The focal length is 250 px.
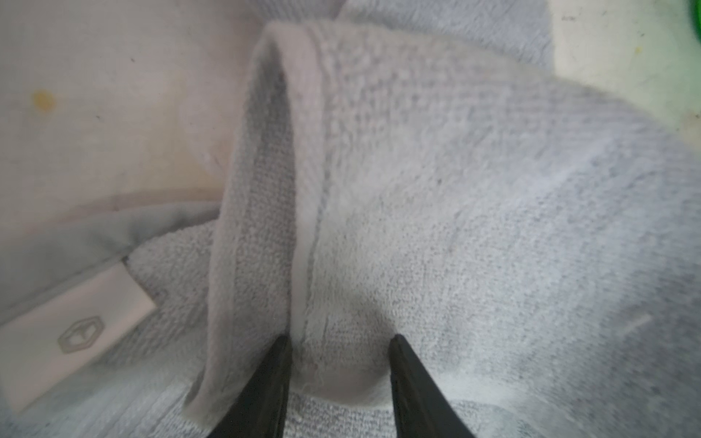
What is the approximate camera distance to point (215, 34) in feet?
0.283

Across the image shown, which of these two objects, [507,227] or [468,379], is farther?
[468,379]

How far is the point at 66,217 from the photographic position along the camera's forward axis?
8.0 centimetres

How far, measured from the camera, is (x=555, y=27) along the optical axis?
0.442ft

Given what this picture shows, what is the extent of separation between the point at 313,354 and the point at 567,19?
0.206 metres

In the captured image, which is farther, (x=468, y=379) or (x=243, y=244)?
(x=468, y=379)

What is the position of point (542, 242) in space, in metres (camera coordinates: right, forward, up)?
(0.062, 0.082, -0.007)

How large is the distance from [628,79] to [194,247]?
0.839 ft

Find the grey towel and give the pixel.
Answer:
(455, 190)

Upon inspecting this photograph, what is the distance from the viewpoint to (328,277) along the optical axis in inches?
3.52

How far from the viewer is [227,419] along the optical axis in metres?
0.060

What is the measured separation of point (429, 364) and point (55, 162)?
15.1 cm

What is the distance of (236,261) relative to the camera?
78 millimetres

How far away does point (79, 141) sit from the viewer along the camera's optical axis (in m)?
0.078

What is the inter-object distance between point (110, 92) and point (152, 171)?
0.027m

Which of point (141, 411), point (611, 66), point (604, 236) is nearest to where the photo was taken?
point (604, 236)

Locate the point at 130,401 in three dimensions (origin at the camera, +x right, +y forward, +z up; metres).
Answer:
(-0.088, 0.097, -0.068)

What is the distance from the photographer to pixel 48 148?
76 mm
